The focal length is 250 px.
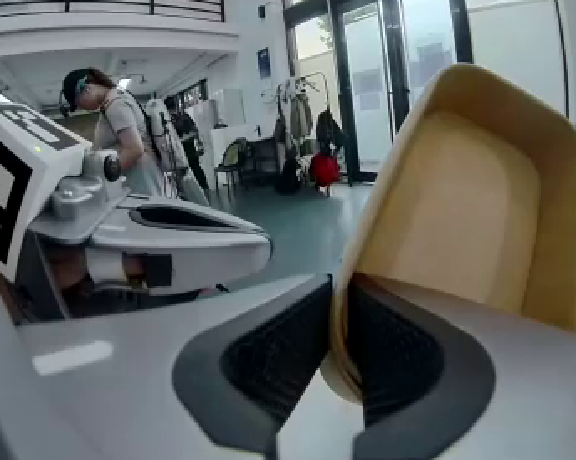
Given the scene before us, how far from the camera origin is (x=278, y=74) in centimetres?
313.4

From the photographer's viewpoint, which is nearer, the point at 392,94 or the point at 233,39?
the point at 392,94

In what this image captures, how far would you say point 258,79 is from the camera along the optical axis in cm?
343.3

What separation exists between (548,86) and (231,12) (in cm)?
461.6

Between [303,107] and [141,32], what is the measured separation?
260.9 cm

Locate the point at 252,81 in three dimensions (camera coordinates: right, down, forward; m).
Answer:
(-0.656, -2.280, 3.562)

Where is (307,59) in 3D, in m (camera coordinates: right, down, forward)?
(0.187, -2.345, 2.995)

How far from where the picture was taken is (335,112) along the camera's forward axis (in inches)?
116.07

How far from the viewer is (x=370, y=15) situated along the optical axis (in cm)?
205.3

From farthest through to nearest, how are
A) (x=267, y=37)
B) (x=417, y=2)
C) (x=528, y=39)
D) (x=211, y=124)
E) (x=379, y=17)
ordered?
(x=211, y=124)
(x=267, y=37)
(x=379, y=17)
(x=417, y=2)
(x=528, y=39)

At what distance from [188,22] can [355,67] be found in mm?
2693

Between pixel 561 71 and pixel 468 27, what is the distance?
0.975 meters

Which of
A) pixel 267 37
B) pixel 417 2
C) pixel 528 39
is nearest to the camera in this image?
pixel 528 39

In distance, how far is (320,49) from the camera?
2761mm

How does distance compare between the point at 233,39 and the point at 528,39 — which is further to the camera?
the point at 233,39

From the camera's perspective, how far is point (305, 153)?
3443 millimetres

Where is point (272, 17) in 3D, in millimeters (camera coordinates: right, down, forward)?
(-370, -2926, 2796)

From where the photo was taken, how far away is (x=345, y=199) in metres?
2.812

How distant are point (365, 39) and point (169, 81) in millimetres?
4668

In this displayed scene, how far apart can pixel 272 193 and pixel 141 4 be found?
335.3cm

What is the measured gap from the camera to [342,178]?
332.5 centimetres

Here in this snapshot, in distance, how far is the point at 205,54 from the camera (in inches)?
152.35

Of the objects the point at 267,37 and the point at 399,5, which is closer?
the point at 399,5
